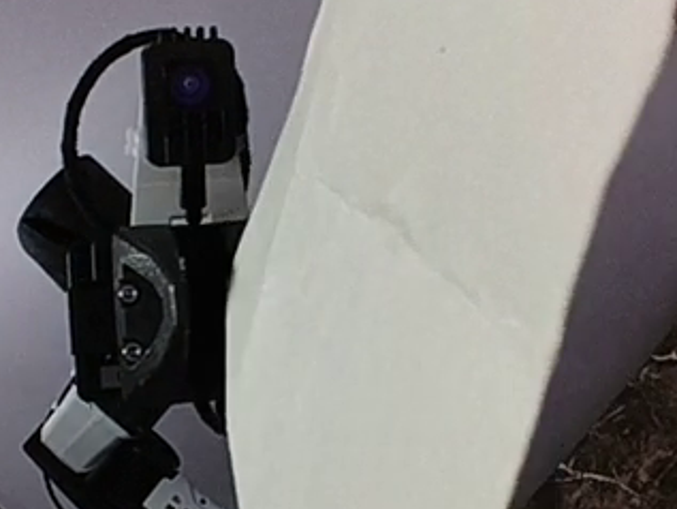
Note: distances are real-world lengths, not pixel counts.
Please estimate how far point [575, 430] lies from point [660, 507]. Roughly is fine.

around 24 cm

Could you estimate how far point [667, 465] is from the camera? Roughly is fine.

around 61 cm

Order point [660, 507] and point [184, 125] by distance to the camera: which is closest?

point [184, 125]

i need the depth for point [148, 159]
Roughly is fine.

around 28 cm

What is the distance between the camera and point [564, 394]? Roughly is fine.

around 80 cm

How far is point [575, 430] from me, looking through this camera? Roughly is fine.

around 80 cm

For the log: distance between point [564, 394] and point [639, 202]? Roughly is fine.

around 24 cm

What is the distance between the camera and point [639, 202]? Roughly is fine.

around 82 cm

